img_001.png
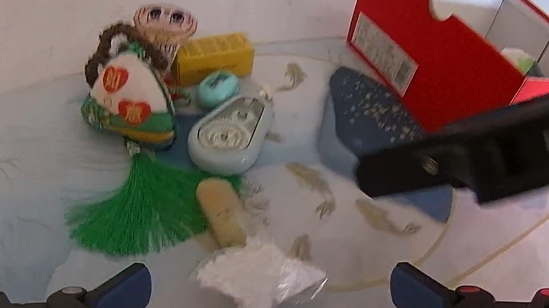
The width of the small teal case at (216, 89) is 41 mm.
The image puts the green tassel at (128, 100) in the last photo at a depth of 238 mm.
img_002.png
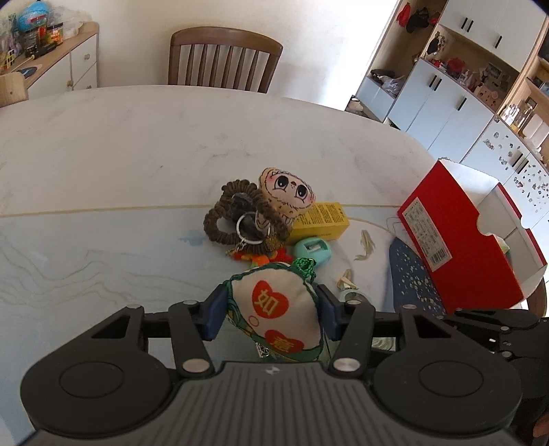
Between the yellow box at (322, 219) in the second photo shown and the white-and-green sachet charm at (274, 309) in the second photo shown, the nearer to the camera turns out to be the white-and-green sachet charm.
